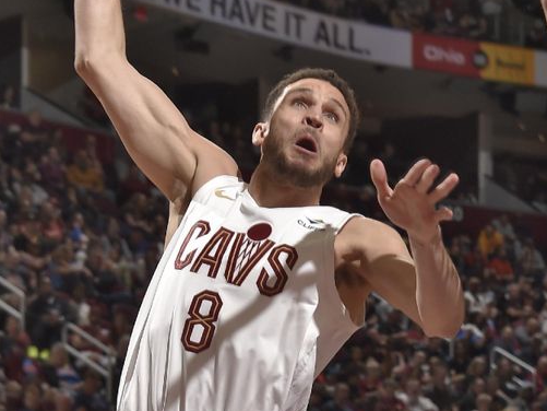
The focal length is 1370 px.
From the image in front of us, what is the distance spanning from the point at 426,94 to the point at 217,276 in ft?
56.2

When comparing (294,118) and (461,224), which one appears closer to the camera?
(294,118)

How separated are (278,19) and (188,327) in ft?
46.5

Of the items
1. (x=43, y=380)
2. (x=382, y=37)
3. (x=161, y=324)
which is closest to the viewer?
(x=161, y=324)

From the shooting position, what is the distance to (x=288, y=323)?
3784 mm

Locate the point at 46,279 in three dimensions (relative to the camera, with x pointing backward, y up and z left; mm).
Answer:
(-12891, -698, 2149)

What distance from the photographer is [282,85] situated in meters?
4.24

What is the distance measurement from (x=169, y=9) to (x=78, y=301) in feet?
16.0

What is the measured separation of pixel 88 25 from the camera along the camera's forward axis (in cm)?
425

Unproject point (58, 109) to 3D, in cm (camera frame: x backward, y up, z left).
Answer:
(-1698, 119, 268)

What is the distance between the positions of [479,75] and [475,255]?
2.84 metres

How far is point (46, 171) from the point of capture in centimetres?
1470

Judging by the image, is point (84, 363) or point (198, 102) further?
point (198, 102)

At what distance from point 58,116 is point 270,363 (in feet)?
44.2

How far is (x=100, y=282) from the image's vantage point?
1360cm

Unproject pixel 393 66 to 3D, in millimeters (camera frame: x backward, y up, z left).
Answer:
(-18868, 1914, -1650)

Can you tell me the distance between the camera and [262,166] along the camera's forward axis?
4079 millimetres

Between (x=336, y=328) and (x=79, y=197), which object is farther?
(x=79, y=197)

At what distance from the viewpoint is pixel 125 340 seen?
13.0 metres

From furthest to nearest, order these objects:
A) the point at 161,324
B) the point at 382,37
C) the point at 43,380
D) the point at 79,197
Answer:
1. the point at 382,37
2. the point at 79,197
3. the point at 43,380
4. the point at 161,324

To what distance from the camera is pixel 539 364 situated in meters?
15.5

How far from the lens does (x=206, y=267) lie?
3.83 metres

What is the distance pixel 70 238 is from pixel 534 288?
6.52 meters
